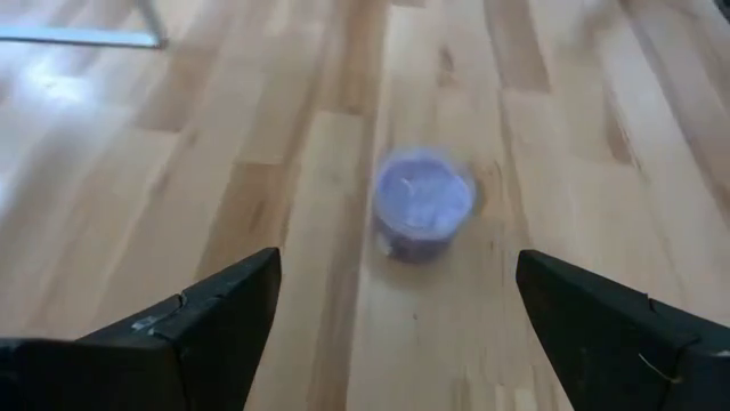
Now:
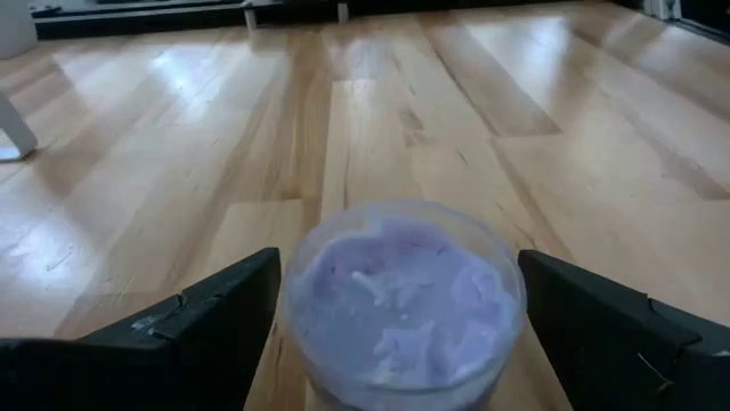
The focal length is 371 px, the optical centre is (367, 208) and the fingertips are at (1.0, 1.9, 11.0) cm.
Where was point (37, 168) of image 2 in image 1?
[168, 60]
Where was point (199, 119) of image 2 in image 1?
[284, 25]
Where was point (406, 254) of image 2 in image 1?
[428, 170]
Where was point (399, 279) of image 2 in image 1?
[422, 185]
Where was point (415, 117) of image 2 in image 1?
[449, 57]
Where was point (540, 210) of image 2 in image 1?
[512, 153]
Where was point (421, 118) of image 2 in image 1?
[453, 59]
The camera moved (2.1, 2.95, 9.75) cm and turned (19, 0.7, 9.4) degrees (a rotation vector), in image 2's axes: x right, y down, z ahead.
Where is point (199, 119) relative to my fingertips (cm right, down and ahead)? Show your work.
Match in image 1: (284, 25)
Lens distortion: small
Corrected for the turn = (284, 25) rotated by (-19, -0.7, -9.4) degrees = (270, 174)
Parallax in x = 270 - 199 = 71 px
Pixels from centre = 270 - 367 = -97 px
Depth = (focal length · move right - pixels from centre · move ahead) / parallax = (371 · 2.1 - (-97) · 9.75) / 71 = (779.1 - (-945.75)) / 71 = 1724.85 / 71 = 24.3 cm
Right of the camera ≈ -11.1 cm
Down from the camera ≈ -5.9 cm
From the fingertips = (right, down, depth) - fingertips = (-11.1, -5.9, 24.3) - (1.0, 1.9, 11.0) = (-12.1, -7.8, 13.3) cm
Would closing now pinch that exact spot? no
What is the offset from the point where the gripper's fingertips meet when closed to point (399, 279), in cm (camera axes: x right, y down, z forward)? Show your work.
Match in image 1: (422, 185)
Lens distortion: small
Corrected for the turn = (422, 185) rotated by (-19, -0.7, -9.4) degrees = (425, 301)
Parallax in x = 425 - 399 = 26 px
Pixels from centre = 425 - 367 = 58 px
Depth = (focal length · move right - pixels from centre · move ahead) / parallax = (371 · 2.1 - 58 · 9.75) / 26 = (779.1 - 565.5) / 26 = 213.6 / 26 = 8.2 cm
Right of the camera = (x - centre x) · depth / focal length = (399 - 367) · 8.2 / 371 = 0.7 cm
Down from the camera = (y - centre y) · depth / focal length = (279 - 208) · 8.2 / 371 = 1.6 cm
From the fingertips = (right, down, depth) - fingertips = (0.7, 1.6, 8.2) - (1.0, 1.9, 11.0) = (-0.3, -0.3, -2.8) cm
Would closing now pinch that exact spot? maybe
